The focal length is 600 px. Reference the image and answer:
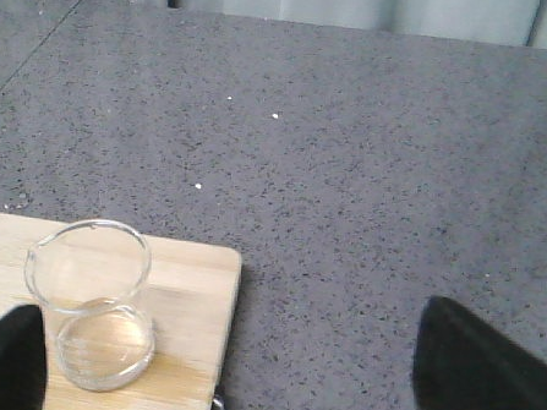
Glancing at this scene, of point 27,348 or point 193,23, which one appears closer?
point 27,348

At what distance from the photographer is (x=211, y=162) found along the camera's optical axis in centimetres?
41.6

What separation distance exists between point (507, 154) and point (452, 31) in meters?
0.188

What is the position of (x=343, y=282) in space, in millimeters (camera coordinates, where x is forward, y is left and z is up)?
(345, -39, -44)

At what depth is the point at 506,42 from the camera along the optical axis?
22.79 inches

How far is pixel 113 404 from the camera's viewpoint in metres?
0.260

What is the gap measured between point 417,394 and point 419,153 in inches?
13.35

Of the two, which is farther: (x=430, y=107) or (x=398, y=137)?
(x=430, y=107)

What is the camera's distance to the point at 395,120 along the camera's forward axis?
18.52 inches

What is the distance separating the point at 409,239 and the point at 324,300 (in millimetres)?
75

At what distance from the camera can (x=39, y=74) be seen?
0.484m

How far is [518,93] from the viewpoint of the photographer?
1.681ft

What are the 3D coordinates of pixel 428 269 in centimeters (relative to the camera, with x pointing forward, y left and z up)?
(35.7, -9.0, -3.7)

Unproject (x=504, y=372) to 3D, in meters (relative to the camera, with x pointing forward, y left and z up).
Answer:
(0.088, -0.032, -0.024)

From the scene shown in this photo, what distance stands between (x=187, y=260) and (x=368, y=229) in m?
0.120

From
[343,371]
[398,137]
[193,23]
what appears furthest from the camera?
[193,23]

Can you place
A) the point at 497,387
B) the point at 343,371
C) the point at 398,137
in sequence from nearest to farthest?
the point at 497,387 → the point at 343,371 → the point at 398,137

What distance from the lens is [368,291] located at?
341mm

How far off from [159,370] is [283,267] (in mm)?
103

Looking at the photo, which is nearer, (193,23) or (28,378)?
(28,378)

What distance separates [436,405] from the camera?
0.110m

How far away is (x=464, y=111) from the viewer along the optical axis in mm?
486

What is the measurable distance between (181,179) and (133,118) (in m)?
0.082
